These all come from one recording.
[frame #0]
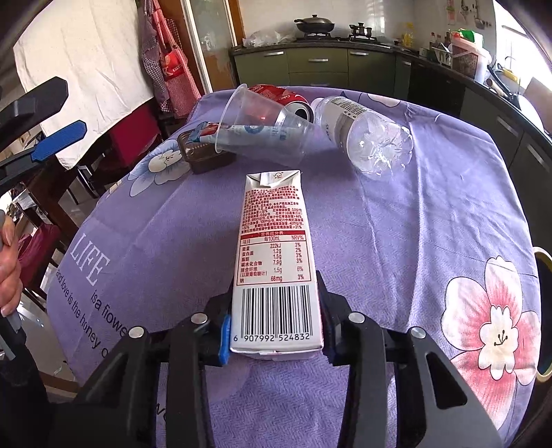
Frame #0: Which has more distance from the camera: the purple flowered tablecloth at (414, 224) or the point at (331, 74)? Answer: the point at (331, 74)
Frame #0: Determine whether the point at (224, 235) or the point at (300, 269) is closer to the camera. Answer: the point at (300, 269)
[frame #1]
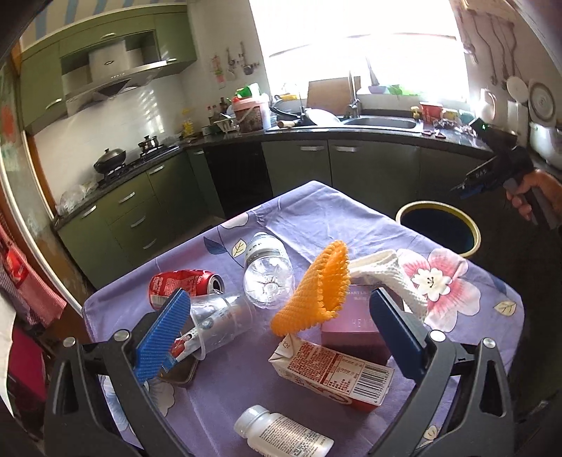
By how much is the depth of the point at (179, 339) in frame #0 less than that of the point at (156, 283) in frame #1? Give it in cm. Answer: 21.7 centimetres
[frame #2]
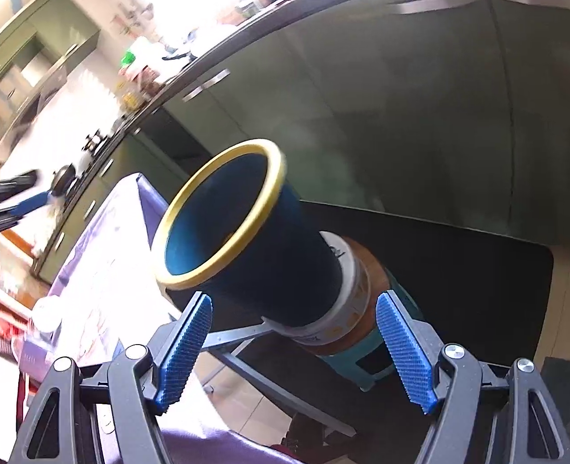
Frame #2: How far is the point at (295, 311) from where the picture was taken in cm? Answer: 41.8 centimetres
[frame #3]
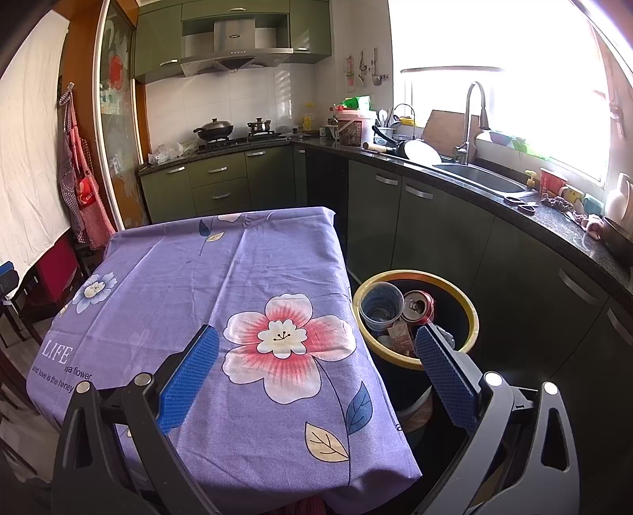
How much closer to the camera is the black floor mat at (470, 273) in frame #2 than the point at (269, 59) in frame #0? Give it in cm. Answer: 56.9 centimetres
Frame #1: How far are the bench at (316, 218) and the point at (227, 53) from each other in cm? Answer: 190.7 centimetres
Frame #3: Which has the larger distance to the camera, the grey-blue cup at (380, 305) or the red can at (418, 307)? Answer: the grey-blue cup
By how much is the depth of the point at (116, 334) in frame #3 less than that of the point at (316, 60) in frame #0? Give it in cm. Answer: 93.0 centimetres
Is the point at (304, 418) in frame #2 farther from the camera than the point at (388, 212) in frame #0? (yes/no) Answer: yes
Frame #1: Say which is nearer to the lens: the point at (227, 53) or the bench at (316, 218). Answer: the bench at (316, 218)
